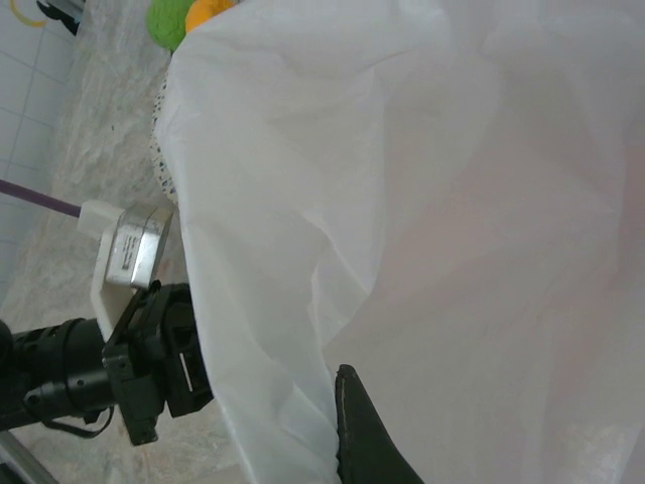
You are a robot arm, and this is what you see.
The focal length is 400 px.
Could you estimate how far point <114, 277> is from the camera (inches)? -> About 8.4 inches
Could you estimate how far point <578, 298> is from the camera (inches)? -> About 8.8 inches
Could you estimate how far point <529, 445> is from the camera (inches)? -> About 8.7 inches
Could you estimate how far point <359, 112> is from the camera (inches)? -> About 9.5 inches
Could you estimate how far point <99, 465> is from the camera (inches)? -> About 16.9 inches
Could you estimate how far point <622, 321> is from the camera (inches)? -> About 8.3 inches
